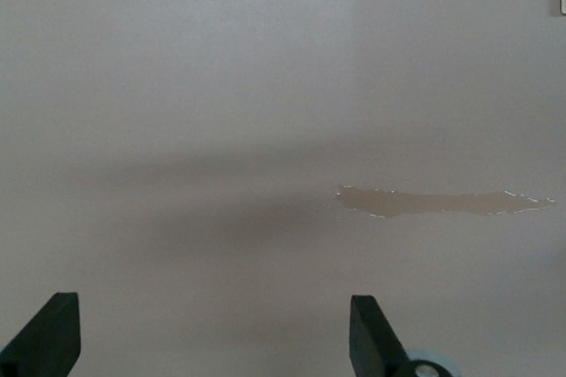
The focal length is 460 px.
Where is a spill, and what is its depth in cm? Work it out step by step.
Location: (380, 203)
Opposite edges: (339, 201), (546, 207)
Apparent span = √((546 − 339)² + (207 − 201)²) = 207 px
Real span ≈ 26.9 cm
Depth = focal length × real span / apparent span = 460 × 26.9 / 207 = 59.8 cm
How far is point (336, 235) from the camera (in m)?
0.59
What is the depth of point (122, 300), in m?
0.61
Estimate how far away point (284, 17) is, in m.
0.55
